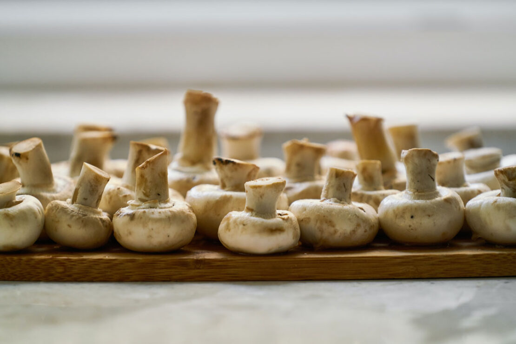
The white mushroom cap at (154,213) is approximately 36 millimeters in width.
Seen from the camera, the upright mushroom at (195,144) lies at a depth of 434 millimeters.
From the viewpoint of this photo, the white mushroom cap at (154,213) is 349 millimeters away.
